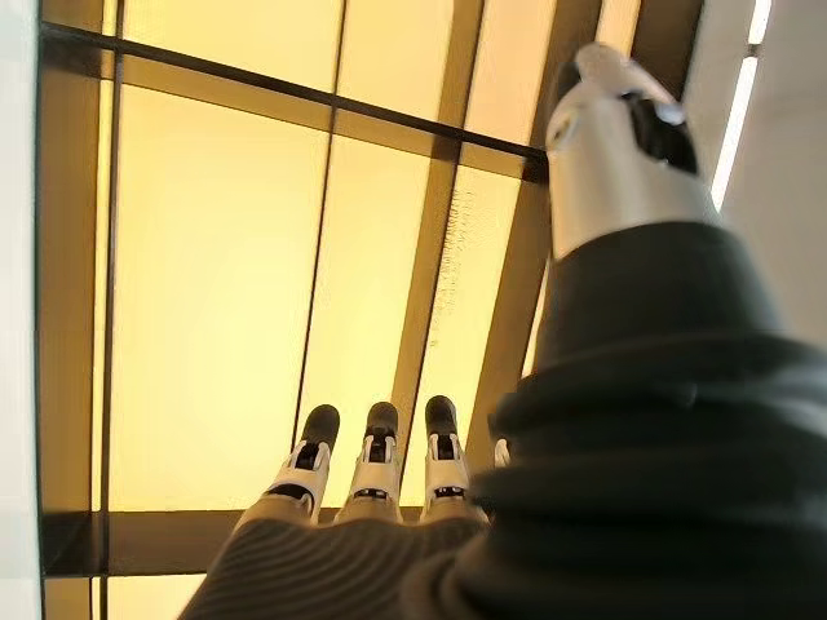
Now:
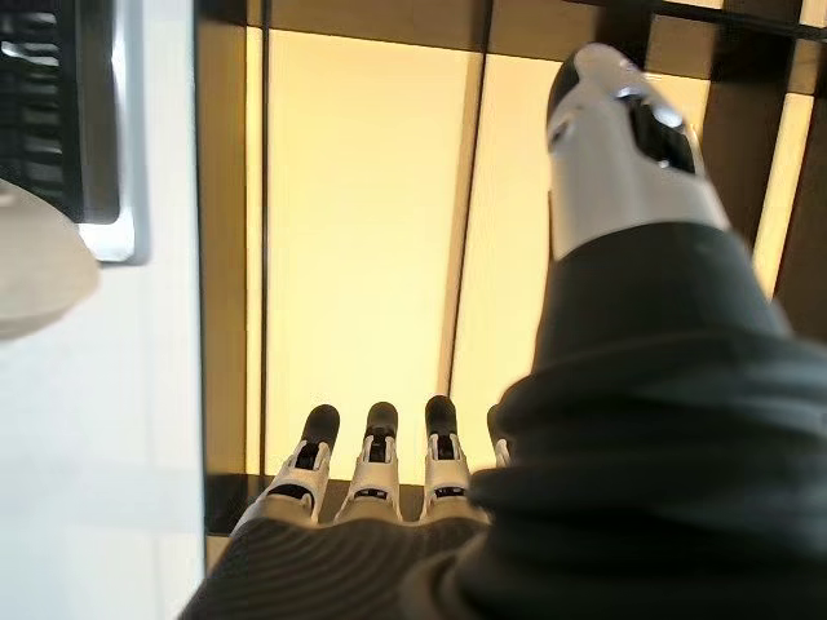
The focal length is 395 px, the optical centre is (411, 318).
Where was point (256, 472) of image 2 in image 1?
[100, 509]
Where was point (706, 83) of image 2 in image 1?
[515, 185]
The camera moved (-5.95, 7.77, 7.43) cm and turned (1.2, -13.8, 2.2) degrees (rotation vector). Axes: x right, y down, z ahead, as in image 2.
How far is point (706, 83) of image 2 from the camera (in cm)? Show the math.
Match in image 1: (515, 185)
Lens distortion: small
Corrected for the turn = (515, 185) rotated by (-1.2, 13.8, -2.2) degrees = (619, 175)
Parallax in y = 175 - 83 = 92 px
Pixels from centre = 175 - 318 = -143 px
Depth = (focal length * move down - pixels from centre * move ahead) / parallax = (395 * 7.77 - (-143) * 7.43) / 92 = (3069.15 - (-1062.49)) / 92 = 4131.64 / 92 = 44.9 cm
